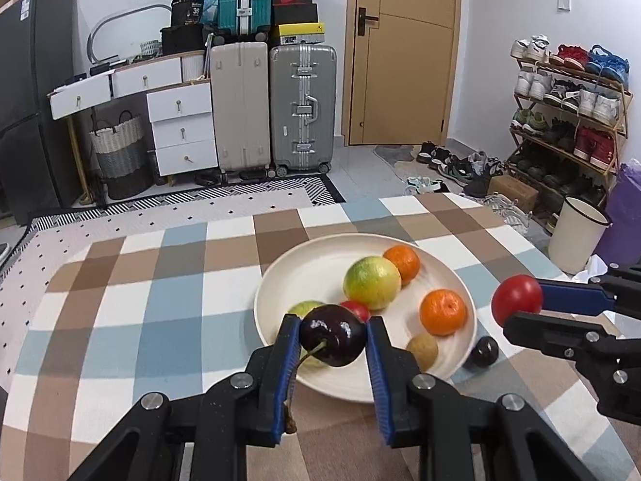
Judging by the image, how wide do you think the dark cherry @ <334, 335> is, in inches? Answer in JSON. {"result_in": 1.1}
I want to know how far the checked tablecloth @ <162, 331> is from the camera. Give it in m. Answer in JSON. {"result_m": 0.246}
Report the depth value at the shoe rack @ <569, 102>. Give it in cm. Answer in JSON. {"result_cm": 97.8}
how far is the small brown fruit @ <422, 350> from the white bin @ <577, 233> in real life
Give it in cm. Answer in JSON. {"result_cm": 121.3}
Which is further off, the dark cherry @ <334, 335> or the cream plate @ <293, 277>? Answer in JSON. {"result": "cream plate"}
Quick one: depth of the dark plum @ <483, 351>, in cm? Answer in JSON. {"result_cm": 21.9}
